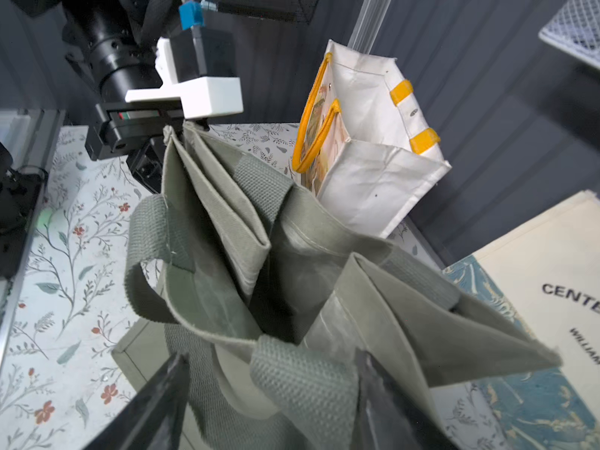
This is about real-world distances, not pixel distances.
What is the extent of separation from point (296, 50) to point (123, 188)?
1.732 feet

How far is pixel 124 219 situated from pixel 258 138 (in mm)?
373

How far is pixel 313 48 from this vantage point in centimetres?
67.0

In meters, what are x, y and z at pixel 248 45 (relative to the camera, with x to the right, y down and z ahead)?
(-0.128, -0.411, 0.599)

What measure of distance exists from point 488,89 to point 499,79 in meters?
0.019

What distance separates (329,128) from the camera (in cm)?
38.0

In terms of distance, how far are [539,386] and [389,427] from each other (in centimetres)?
48.1

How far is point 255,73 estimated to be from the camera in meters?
0.655

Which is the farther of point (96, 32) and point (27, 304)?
point (27, 304)

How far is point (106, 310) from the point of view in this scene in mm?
332

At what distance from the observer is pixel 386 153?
0.339m

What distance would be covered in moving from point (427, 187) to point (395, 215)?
0.063m

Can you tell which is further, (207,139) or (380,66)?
(380,66)

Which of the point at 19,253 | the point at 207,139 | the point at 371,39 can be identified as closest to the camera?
the point at 207,139

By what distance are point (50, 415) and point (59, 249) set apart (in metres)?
0.214

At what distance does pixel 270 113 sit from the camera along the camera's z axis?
0.759 meters

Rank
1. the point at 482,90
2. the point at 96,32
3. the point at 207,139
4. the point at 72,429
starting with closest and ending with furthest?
the point at 207,139 → the point at 96,32 → the point at 72,429 → the point at 482,90

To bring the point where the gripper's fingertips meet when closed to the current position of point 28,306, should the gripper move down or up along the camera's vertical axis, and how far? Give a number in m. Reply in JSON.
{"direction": "down", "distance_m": 0.055}

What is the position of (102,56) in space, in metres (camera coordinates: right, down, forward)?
(-0.156, -0.125, 0.182)

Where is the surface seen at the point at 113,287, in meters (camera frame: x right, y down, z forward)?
(-0.282, 0.087, 0.352)

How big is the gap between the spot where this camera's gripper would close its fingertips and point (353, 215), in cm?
33.8

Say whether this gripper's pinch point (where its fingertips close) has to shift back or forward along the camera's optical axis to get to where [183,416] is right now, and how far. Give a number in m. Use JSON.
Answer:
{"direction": "back", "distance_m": 0.023}

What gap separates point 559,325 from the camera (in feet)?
1.259

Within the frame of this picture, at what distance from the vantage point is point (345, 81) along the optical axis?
21.28 inches

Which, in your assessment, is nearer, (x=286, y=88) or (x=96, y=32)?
(x=96, y=32)

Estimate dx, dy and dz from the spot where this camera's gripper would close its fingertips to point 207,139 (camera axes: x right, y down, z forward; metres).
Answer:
(-0.044, -0.095, 0.042)

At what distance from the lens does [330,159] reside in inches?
14.16
